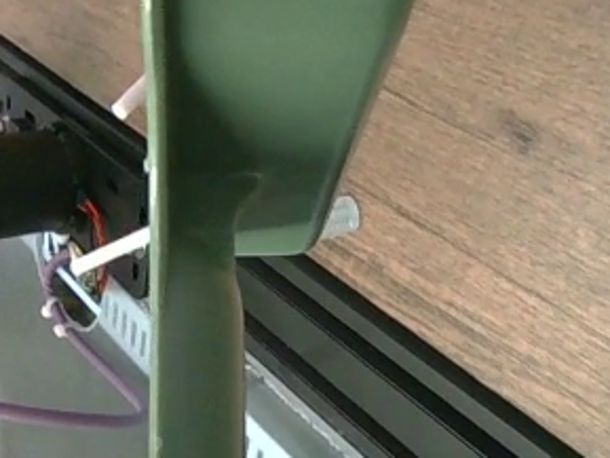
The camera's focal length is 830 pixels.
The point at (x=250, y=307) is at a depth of 0.394 m.
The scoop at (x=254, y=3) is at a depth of 0.081 m.
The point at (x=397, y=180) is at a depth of 0.317 m.
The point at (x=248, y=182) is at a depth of 0.100 m.
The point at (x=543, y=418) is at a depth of 0.286 m.
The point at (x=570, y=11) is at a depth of 0.258 m.
